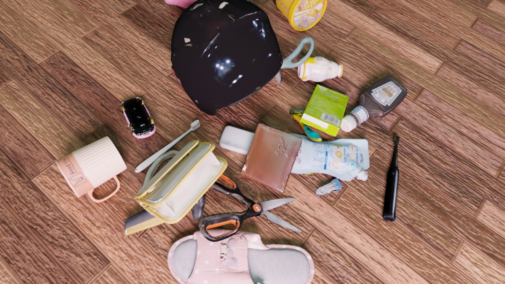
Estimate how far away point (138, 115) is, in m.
0.79
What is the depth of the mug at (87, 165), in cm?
72.2
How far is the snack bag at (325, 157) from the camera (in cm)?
80.0
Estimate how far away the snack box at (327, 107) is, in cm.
84.0
